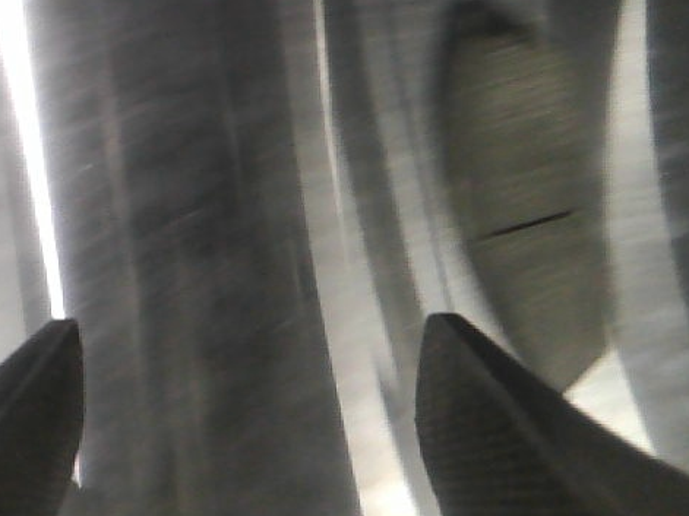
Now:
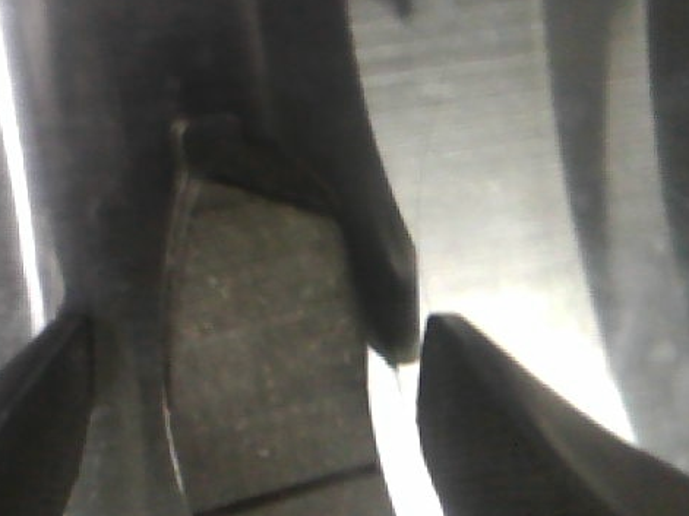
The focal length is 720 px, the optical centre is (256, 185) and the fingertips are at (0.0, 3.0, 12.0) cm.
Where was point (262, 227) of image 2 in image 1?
[515, 48]
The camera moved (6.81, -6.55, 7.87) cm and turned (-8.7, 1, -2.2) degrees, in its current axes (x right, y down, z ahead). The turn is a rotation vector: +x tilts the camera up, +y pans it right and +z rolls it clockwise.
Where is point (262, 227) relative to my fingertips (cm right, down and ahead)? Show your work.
Same point in image 1: (515, 48)
Lens distortion: small
Without the rotation = (515, 48) rotated by (8.7, -1, 2.2) degrees = (518, -58)
Parallax in y = -58 − 227 = -285 px
Pixels from centre = -58 − 185 = -243 px
Depth = (focal length × move down − pixels from centre × move ahead) ÷ parallax = (720 × (-6.55) − (-243) × 7.87) ÷ (-285) = (-4716 − (-1912.41)) ÷ (-285) = -2803.59 ÷ (-285) = 9.8 cm
Right of the camera = (x − centre x) × depth ÷ focal length = (262 − 256) × 9.8 ÷ 720 = 0.1 cm
Down from the camera = (y − centre y) × depth ÷ focal length = (227 − 185) × 9.8 ÷ 720 = 0.6 cm
Offset = (right, down, depth) − fingertips = (0.1, 0.6, 9.8) − (0.0, 3.0, 12.0) = (0.1, -2.4, -2.2) cm
Would the fingertips close on that exact spot? no
